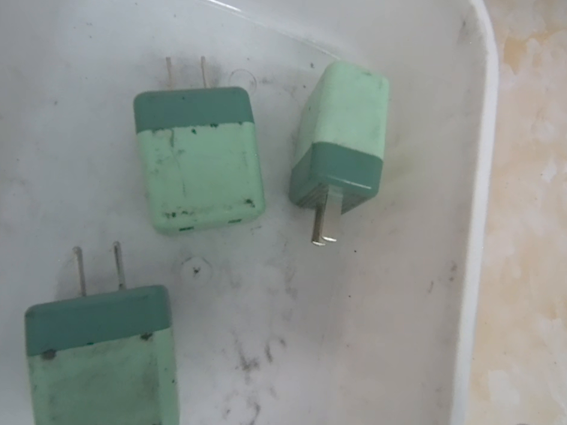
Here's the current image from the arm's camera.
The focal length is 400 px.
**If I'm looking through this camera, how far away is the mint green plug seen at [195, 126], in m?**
0.14 m

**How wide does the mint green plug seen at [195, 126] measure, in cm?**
4 cm

